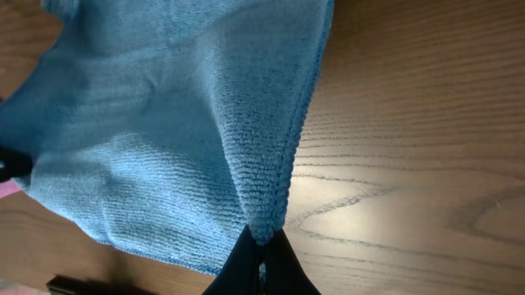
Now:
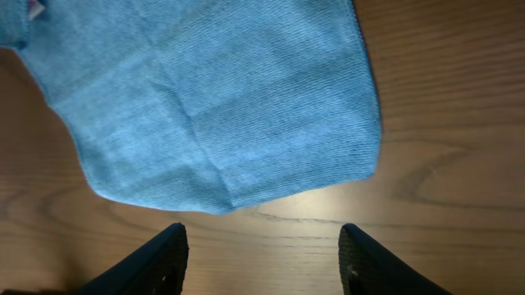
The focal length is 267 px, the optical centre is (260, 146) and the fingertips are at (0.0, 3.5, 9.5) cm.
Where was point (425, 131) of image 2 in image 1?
[489, 161]
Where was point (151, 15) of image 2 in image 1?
[180, 22]
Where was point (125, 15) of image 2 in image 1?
[160, 14]
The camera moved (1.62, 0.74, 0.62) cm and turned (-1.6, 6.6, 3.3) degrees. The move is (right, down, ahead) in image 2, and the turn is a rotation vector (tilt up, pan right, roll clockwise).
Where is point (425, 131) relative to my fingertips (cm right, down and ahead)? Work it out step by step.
In image 1: (489, 161)
Lens distortion: small, but the parallax is too slight for a reliable depth
Depth by eye ≈ 19.4 cm
Right of the camera = (x − centre x) × depth ÷ focal length = (425 − 260) × 19.4 ÷ 267 = 12.0 cm
Down from the camera = (y − centre y) × depth ÷ focal length = (131 − 146) × 19.4 ÷ 267 = -1.1 cm
Offset = (right, down, depth) − fingertips = (12.0, -1.1, 19.4) − (0.0, 3.5, 9.5) = (12.0, -4.6, 9.9) cm
Between the fingers? no
